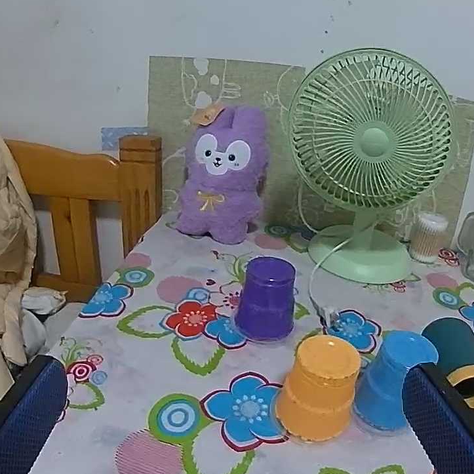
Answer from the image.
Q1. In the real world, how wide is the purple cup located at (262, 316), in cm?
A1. Around 6 cm across.

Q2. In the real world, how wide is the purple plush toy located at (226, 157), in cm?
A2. Around 12 cm across.

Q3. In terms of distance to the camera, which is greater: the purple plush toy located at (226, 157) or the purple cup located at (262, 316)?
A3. The purple plush toy is deeper.

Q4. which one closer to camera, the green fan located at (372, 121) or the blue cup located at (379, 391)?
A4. The blue cup sits closer.

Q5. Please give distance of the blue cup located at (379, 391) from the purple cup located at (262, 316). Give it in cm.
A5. The distance is about 15 cm.

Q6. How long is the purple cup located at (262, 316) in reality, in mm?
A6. That's around 93 mm.

